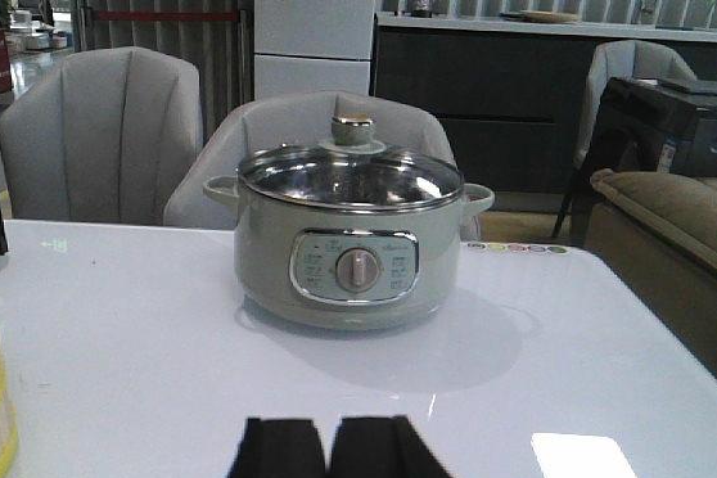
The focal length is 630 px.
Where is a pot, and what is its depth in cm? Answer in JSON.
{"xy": [346, 243], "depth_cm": 56.7}
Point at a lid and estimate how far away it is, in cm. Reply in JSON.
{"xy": [395, 179], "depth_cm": 65.4}
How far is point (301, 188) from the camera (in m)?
0.633
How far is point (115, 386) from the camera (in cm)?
54.5
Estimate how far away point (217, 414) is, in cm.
51.4
